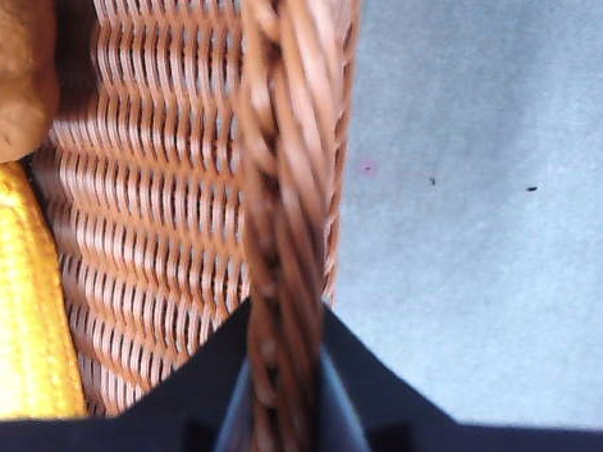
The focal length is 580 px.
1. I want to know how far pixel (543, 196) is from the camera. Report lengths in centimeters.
Somewhere near 32.6 centimeters.
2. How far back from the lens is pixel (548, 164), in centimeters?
Roughly 32.3 centimeters.
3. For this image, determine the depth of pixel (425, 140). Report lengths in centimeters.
Looks like 32.9 centimeters.
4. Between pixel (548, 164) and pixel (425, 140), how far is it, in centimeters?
Looks like 6.8 centimeters.
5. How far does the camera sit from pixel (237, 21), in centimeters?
That's 16.3 centimeters.
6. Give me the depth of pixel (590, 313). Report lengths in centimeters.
It's 33.1 centimeters away.
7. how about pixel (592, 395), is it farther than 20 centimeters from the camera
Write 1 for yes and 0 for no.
1
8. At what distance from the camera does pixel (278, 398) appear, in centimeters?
It's 10.4 centimeters away.
